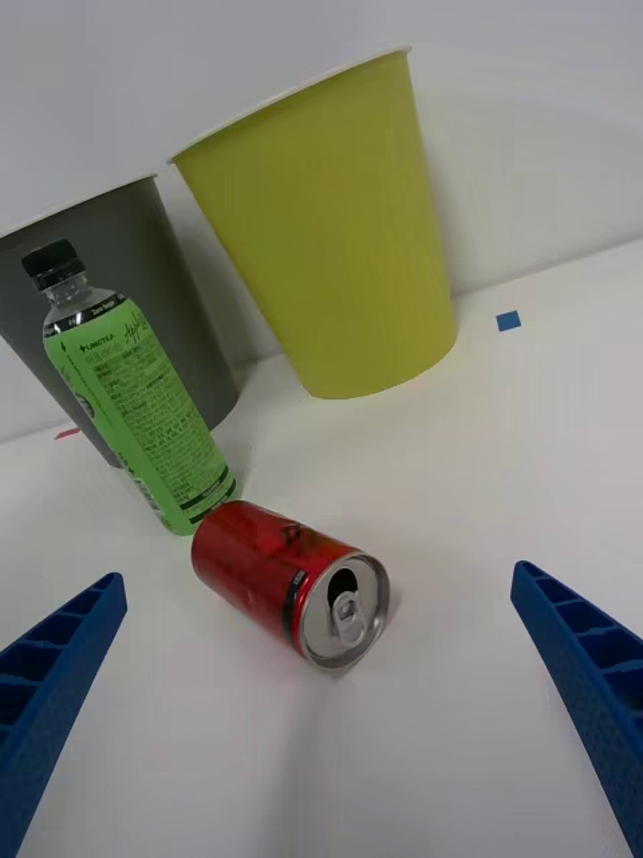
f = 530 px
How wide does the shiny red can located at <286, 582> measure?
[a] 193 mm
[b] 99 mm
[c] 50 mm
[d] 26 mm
c

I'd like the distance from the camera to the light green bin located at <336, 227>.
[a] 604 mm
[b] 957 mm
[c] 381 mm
c

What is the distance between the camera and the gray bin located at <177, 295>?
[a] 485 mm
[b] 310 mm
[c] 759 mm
a

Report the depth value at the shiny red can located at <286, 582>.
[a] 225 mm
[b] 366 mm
a

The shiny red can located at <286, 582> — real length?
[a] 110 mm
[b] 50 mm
a

